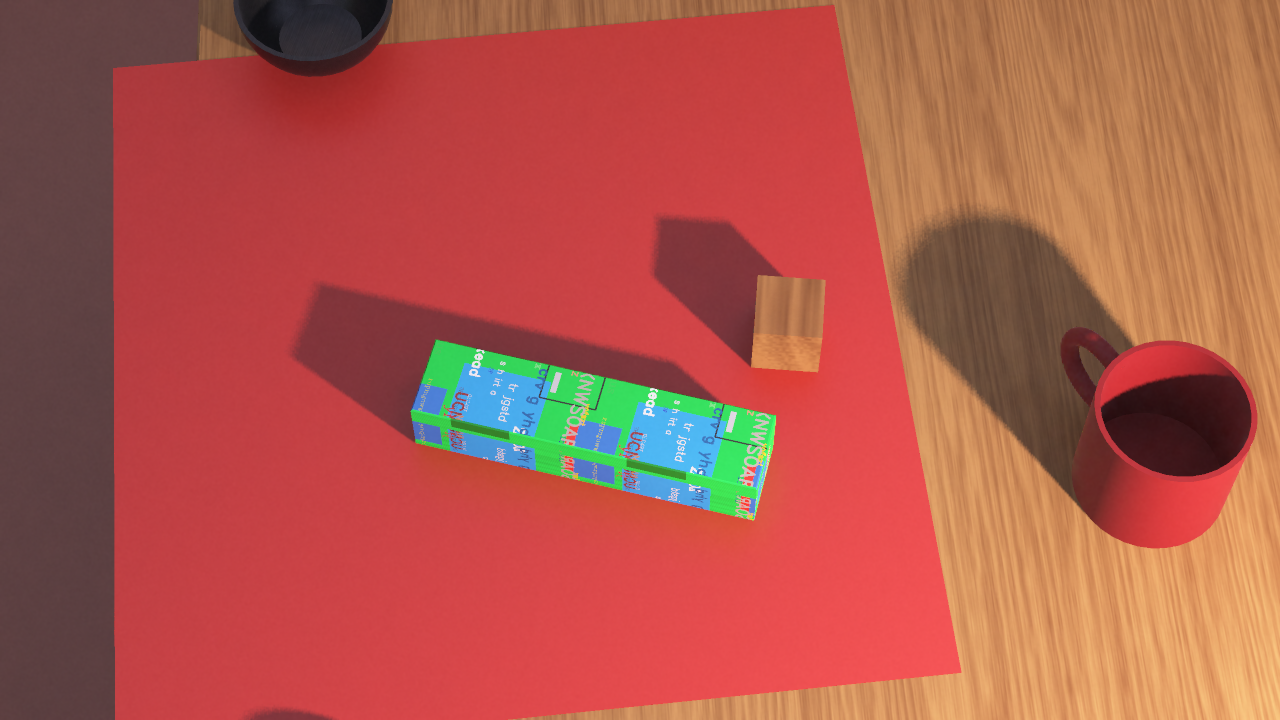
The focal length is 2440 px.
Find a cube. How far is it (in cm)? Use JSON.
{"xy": [788, 323], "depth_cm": 129.6}
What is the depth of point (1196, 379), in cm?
126.5
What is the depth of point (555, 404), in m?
1.271
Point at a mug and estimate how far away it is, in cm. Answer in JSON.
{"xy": [1162, 431], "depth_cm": 130.1}
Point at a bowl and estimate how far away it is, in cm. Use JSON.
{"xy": [313, 32], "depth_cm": 143.4}
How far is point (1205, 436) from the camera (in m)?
1.295
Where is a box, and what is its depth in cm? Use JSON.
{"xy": [594, 429], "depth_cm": 126.3}
